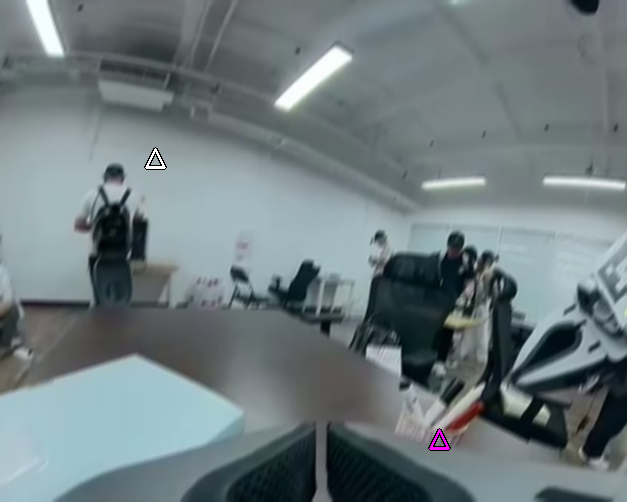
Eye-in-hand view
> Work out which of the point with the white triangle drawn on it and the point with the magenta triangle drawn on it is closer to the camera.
point with the magenta triangle drawn on it
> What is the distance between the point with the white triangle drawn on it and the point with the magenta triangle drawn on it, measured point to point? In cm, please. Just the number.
408
